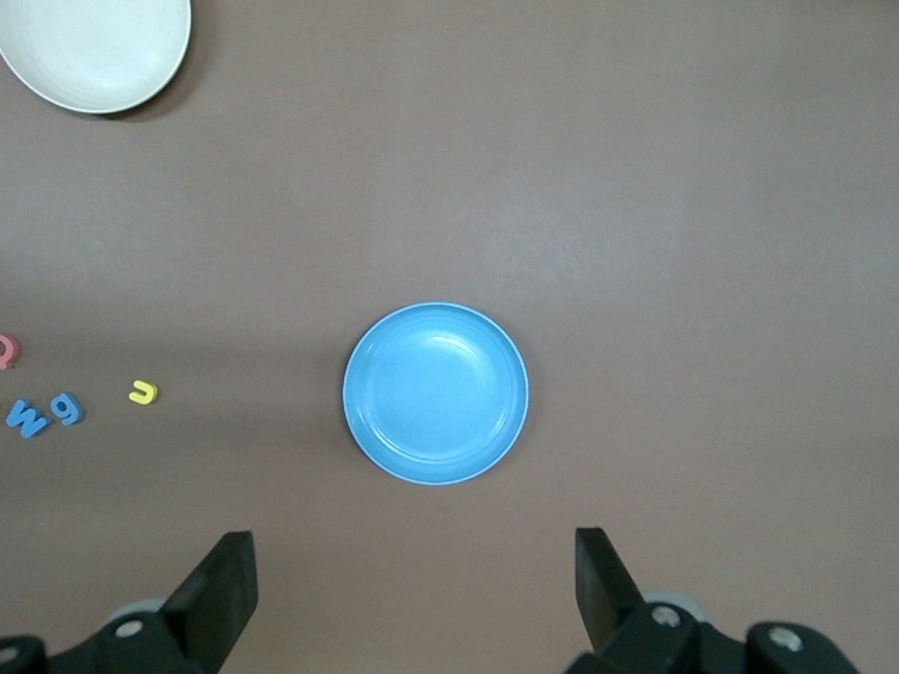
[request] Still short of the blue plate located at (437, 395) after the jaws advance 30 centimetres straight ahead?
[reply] Yes.
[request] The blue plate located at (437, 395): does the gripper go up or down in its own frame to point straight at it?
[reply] Down.
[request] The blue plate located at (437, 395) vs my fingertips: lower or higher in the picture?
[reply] Higher.
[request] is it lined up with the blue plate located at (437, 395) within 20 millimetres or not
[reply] No.
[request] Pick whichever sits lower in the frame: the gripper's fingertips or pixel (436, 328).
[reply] The gripper's fingertips.
